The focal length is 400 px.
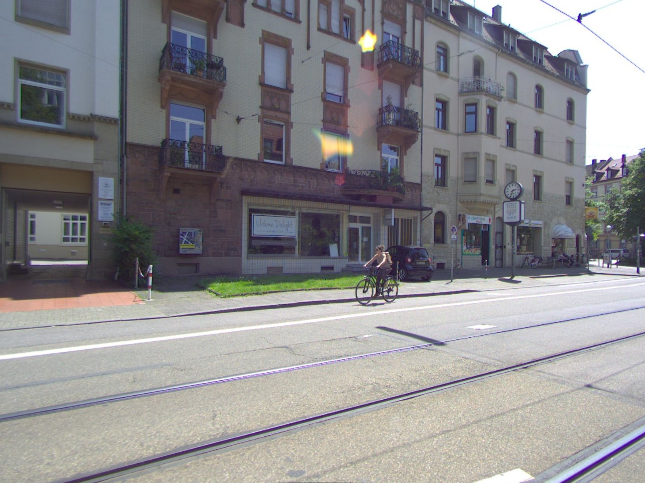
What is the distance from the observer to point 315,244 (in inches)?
922

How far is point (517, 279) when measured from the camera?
20021mm

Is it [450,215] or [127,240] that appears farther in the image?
[450,215]

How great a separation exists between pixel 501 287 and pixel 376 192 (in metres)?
7.79

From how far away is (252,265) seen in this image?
1817 centimetres

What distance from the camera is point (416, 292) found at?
46.1ft

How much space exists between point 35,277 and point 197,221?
5995mm

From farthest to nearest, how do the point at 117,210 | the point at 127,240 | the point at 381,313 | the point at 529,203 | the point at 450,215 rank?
the point at 529,203
the point at 450,215
the point at 117,210
the point at 127,240
the point at 381,313

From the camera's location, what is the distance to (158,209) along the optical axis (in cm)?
1593

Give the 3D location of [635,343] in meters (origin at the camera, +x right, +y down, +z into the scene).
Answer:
(4.90, 1.54, 6.22)

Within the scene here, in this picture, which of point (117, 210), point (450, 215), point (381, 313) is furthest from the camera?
point (450, 215)

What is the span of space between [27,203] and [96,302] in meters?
15.0

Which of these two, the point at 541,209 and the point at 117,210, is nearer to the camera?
the point at 117,210

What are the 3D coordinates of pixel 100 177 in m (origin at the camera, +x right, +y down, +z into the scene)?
(-8.19, -2.28, 14.61)

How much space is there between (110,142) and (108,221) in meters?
2.83

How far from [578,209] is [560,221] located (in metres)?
3.84

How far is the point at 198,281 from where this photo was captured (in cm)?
1315

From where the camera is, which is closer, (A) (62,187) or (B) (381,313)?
(B) (381,313)

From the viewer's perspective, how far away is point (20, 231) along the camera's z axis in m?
23.4

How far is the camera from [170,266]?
16147mm

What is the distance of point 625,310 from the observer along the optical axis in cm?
953

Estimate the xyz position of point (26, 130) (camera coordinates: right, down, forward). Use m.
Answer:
(-9.99, -3.60, 13.38)

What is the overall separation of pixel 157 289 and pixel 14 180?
7177 mm
